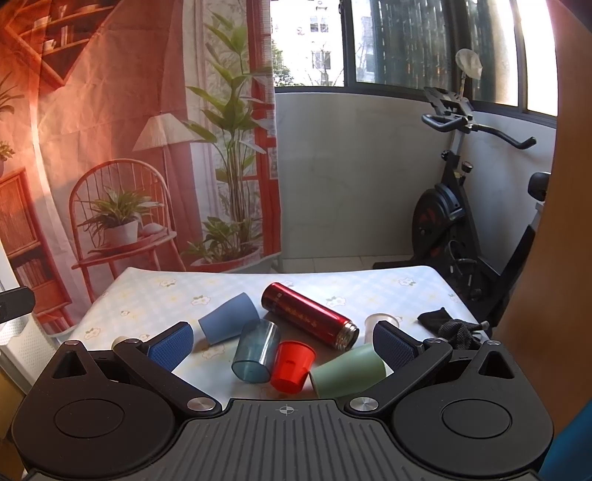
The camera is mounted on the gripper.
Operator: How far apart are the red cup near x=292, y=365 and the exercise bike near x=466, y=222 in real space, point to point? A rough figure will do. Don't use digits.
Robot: one thousand thirteen millimetres
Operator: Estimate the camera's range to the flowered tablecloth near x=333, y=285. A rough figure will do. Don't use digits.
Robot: six hundred fifty-nine millimetres
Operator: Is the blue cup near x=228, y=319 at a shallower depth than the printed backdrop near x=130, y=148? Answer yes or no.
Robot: yes
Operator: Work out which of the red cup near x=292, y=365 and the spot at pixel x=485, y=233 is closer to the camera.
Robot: the red cup near x=292, y=365
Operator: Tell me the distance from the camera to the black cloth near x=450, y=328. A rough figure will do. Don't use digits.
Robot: four hundred fifty-one millimetres
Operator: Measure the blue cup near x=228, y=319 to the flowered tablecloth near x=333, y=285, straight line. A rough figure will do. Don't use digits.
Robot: two hundred eighty-one millimetres
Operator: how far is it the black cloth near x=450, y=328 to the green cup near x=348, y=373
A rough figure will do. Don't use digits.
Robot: two hundred forty-three millimetres
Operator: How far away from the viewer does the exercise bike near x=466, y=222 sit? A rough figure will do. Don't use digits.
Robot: nine hundred eighty-four millimetres
